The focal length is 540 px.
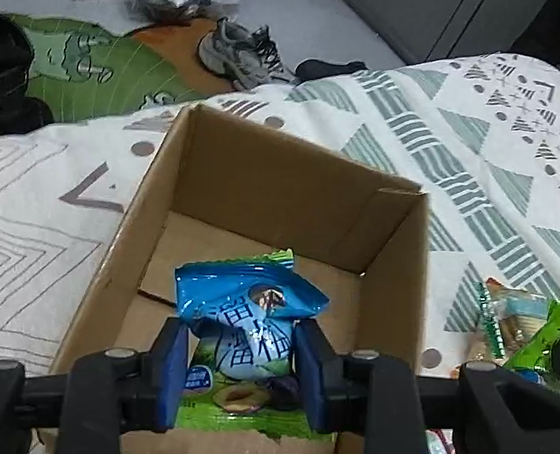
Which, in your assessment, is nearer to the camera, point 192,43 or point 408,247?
point 408,247

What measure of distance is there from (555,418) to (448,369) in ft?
0.936

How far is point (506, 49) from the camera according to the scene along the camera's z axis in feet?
4.175

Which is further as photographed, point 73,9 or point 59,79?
point 73,9

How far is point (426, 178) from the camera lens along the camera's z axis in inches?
18.74

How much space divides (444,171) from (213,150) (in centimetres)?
26.4

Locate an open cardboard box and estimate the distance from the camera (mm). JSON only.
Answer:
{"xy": [385, 228], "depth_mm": 329}

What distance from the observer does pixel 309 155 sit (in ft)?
0.990

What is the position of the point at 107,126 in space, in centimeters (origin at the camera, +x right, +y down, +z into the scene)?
(-12.8, -7.4, 37.8)

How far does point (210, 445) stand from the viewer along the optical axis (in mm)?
269

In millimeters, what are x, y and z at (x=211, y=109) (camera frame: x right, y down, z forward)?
(-38, -66, 294)

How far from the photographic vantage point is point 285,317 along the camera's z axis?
0.143 m

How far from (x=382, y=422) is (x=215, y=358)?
0.065m

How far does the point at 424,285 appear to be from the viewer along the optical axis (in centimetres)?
26.0

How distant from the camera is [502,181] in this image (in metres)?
0.511

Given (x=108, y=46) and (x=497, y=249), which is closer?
(x=497, y=249)

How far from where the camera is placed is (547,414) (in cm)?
8.2

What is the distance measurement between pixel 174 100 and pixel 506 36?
879 millimetres
